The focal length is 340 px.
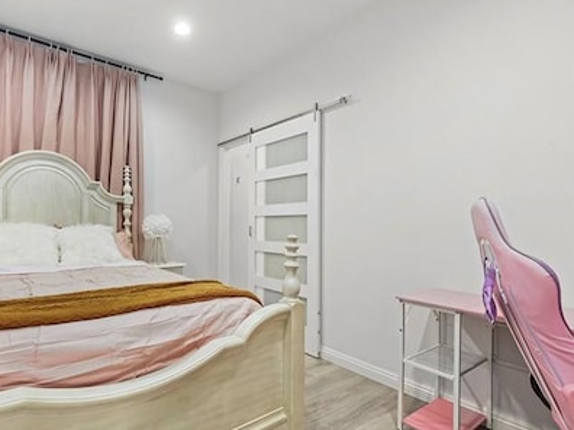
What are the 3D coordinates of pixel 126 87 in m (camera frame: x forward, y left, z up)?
(3.11, 1.61, 1.28)

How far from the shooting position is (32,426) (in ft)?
2.63

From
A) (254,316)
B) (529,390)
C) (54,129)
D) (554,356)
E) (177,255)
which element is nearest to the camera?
(554,356)

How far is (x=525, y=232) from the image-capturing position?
2.05m

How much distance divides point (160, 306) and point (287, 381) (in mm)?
714

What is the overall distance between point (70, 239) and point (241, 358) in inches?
73.4

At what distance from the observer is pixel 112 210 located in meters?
2.96

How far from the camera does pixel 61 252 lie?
2297 mm

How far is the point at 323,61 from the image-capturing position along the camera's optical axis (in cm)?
297

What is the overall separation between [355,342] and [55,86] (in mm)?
3271

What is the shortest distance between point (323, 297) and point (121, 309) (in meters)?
2.02

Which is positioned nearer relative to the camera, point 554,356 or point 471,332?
point 554,356

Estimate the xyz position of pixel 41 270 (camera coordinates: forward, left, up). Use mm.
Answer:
(1934, 1619, -364)

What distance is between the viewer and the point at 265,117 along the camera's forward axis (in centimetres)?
346

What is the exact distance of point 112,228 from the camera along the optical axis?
2.89 metres

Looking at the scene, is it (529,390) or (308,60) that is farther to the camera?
(308,60)

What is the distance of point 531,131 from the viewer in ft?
6.70

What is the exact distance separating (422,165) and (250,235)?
71.6 inches

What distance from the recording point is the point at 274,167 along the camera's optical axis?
3316 millimetres

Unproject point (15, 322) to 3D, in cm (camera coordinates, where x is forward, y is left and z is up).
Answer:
(91, 86, -34)

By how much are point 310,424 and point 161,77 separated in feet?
11.2

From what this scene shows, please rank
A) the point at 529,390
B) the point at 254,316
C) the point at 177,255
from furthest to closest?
the point at 177,255 → the point at 529,390 → the point at 254,316

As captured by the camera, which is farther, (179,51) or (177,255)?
(177,255)
